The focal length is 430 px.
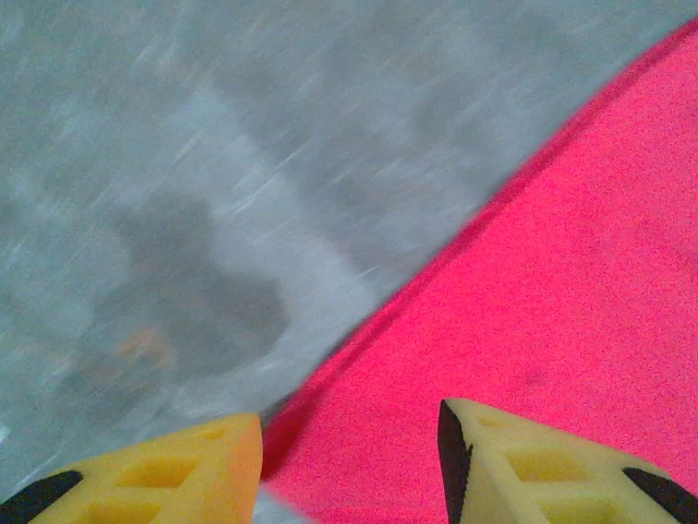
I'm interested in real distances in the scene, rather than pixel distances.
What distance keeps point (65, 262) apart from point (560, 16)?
0.787ft

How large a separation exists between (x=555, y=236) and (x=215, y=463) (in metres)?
0.202

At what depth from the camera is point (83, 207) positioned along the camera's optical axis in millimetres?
140

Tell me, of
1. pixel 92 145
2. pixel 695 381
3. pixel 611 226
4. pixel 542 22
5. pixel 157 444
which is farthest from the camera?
pixel 695 381

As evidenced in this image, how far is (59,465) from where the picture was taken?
0.470 feet

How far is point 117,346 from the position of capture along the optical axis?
14.7 cm

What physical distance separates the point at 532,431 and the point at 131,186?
0.138 metres

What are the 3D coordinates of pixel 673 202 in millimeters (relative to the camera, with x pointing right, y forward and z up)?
(193, 249, 35)

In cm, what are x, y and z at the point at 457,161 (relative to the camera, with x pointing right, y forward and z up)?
(5.1, 19.2, 4.6)

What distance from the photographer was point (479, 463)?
6.5 centimetres

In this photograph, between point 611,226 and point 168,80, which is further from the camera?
point 611,226

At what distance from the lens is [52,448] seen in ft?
0.466

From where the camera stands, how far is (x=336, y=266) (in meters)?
0.174

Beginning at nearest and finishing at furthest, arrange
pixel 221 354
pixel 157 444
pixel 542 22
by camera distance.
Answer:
pixel 157 444, pixel 221 354, pixel 542 22

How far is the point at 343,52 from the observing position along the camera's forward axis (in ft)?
0.552

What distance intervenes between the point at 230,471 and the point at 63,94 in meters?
0.131

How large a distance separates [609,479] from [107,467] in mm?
72

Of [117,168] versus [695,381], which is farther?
[695,381]

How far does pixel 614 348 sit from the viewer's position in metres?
0.240

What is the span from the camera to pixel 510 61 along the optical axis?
19.9cm

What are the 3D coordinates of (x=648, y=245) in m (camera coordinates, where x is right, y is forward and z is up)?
(0.175, 0.244, 0.010)

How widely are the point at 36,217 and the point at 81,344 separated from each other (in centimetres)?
4.3

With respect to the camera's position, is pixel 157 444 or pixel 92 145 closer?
pixel 157 444
